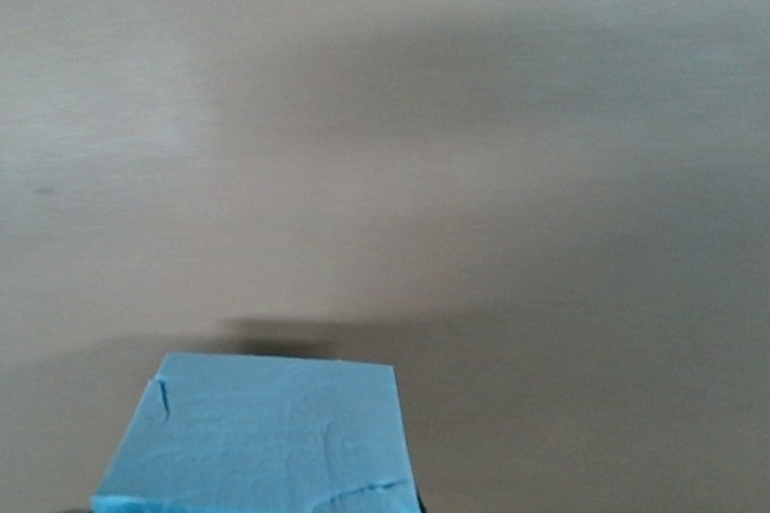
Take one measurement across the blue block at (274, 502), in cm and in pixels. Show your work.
Physical size ≈ 6.2 cm
Opposite edges: (93, 500), (418, 505)
Apparent size = √((418 − 93)² + (505 − 500)²) = 325 px
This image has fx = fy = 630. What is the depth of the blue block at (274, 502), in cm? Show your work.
Depth = focal length × physical size ÷ apparent size = 630 × 6.2 ÷ 325 = 12.0 cm
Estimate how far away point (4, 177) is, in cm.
18.5
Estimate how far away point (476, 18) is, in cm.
17.3
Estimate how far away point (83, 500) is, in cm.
21.1
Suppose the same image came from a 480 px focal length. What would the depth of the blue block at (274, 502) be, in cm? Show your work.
Depth = focal length × physical size ÷ apparent size = 480 × 6.2 ÷ 325 = 9.2 cm
